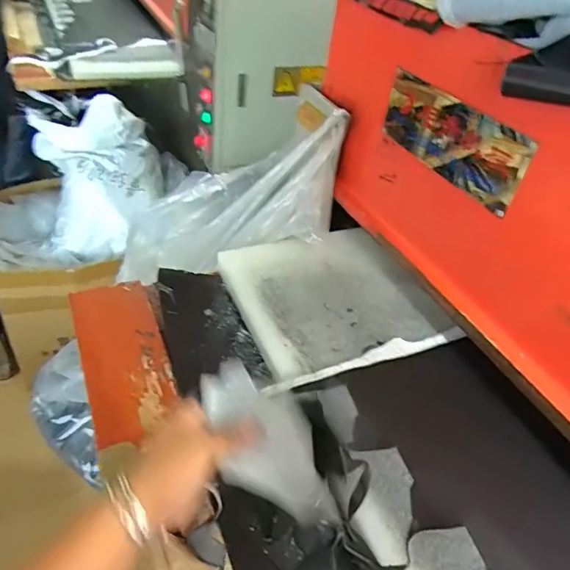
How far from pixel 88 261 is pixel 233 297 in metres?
0.903

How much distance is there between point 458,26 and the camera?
22.63 inches

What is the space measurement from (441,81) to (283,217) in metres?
0.342

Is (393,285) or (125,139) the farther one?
(125,139)

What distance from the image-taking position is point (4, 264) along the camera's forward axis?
146.0 cm

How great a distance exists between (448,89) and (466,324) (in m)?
0.332

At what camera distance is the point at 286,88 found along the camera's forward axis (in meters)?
1.255

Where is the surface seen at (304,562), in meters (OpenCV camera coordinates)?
(0.020, 0.290, 0.479)

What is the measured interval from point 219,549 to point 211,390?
190mm

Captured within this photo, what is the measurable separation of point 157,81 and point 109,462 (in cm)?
157.5

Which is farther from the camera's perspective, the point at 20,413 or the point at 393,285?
the point at 20,413

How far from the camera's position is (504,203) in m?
0.587

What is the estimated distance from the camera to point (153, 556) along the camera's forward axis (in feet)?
1.362

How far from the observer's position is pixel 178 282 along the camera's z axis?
74.4cm

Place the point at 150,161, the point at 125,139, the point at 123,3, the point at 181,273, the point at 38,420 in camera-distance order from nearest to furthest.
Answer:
the point at 181,273, the point at 38,420, the point at 125,139, the point at 150,161, the point at 123,3

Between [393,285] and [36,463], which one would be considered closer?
[393,285]

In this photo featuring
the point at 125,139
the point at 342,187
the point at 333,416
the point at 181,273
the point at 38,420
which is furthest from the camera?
the point at 125,139

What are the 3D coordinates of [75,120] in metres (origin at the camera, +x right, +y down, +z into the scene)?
(-0.692, -0.544, 1.511)

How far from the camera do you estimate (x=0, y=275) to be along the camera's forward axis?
1349mm

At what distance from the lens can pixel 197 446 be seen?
1.256 ft

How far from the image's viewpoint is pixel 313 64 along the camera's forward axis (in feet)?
4.053

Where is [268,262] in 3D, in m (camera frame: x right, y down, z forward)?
(-0.029, -0.039, 0.795)

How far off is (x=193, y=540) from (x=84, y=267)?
1.165 m
